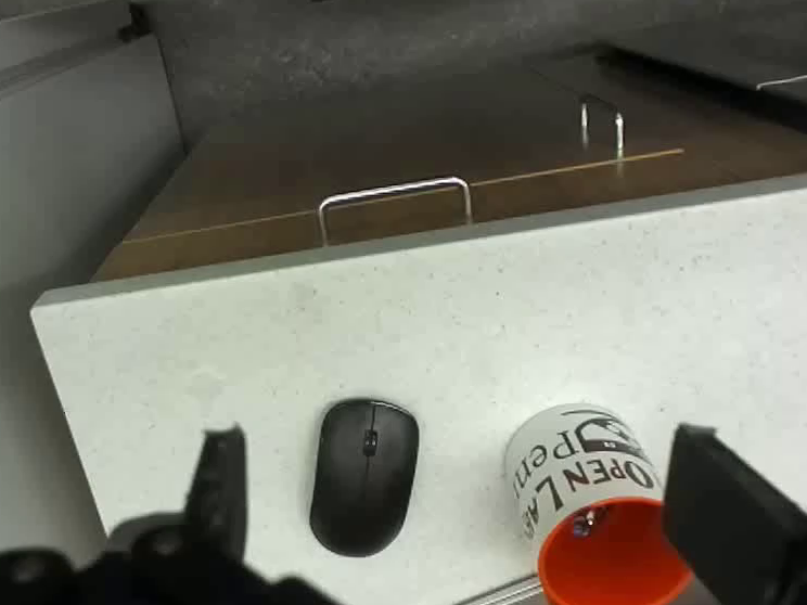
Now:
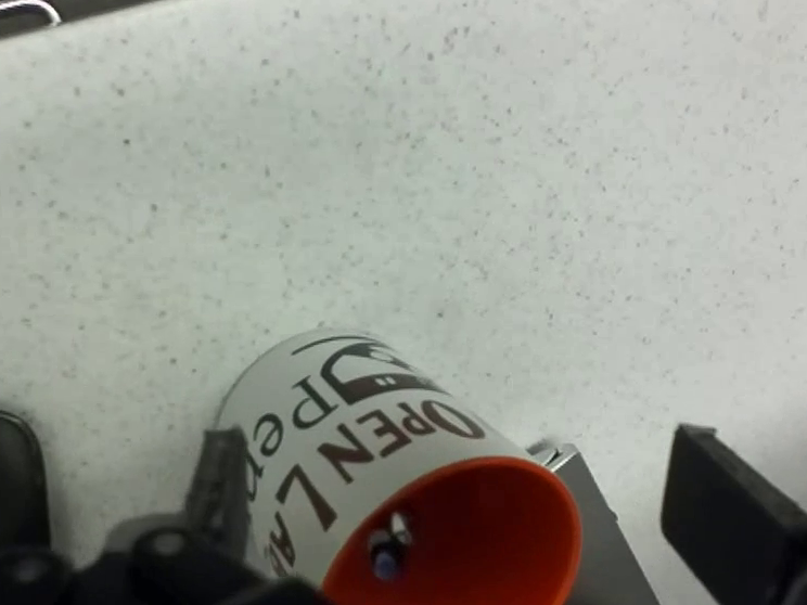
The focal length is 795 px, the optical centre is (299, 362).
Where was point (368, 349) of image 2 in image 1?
[607, 423]
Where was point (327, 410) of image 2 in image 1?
[572, 452]
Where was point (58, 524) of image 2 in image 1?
[418, 472]
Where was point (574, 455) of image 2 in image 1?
hidden
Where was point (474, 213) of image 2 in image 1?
[695, 355]
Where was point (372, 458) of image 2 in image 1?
[588, 482]
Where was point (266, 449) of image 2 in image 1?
[535, 463]
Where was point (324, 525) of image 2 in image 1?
[556, 508]
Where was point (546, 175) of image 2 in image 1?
[751, 340]
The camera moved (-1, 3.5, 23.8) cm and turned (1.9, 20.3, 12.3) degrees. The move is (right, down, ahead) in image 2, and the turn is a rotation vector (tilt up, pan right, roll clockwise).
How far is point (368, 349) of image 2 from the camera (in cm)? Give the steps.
Same point in image 1: (607, 423)
Lens distortion: small
Without the rotation = (607, 423) rotated by (-1.9, -20.3, -12.3) degrees = (322, 411)
Disparity in y = 411 − 349 = 62 px
Pixels from centre = 411 − 362 = 49 px
Depth = (focal length × move down − pixels from centre × move ahead) ÷ disparity = (795 × 3.5 − 49 × 23.8) ÷ 62 = (2782.5 − 1166.2) ÷ 62 = 1616.3 ÷ 62 = 26.1 cm
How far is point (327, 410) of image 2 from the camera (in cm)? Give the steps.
Same point in image 1: (572, 452)
Lens distortion: small
Without the rotation = (572, 452) rotated by (-1.9, -20.3, -12.3) degrees = (297, 445)
Disparity in y = 445 − 410 = 35 px
Pixels from centre = 445 − 362 = 83 px
Depth = (focal length × move down − pixels from centre × move ahead) ÷ disparity = (795 × 3.5 − 83 × 23.8) ÷ 35 = (2782.5 − 1975.4) ÷ 35 = 807.1 ÷ 35 = 23.1 cm
